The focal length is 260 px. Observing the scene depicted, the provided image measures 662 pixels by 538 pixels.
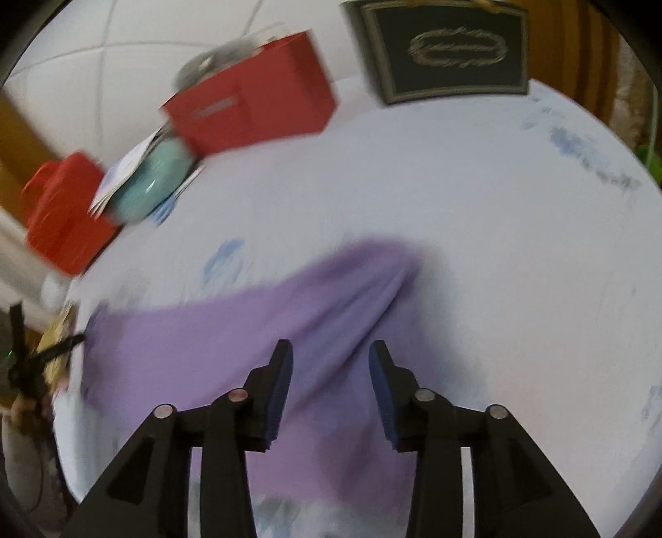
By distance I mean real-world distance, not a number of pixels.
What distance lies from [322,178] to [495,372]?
0.254m

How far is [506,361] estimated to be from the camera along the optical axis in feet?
0.454

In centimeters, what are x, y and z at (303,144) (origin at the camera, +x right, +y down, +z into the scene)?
(-3.6, -19.0, 31.9)

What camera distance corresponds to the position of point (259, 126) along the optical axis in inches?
12.72

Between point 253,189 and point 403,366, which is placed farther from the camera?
point 253,189

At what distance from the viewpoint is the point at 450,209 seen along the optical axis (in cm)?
20.4

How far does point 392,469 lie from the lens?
132 millimetres

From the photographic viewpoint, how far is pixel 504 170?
0.203 metres

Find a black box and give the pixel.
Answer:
(450, 49)

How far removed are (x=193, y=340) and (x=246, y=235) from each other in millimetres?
128

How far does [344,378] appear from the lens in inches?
6.65

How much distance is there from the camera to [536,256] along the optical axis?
15.9 centimetres

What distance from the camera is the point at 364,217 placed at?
8.99 inches

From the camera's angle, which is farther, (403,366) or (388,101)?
(388,101)

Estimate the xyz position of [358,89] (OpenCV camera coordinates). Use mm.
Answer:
(52, -348, 366)

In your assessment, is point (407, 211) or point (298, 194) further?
point (298, 194)

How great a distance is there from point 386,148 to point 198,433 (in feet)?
1.010

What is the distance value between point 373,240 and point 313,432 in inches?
6.34
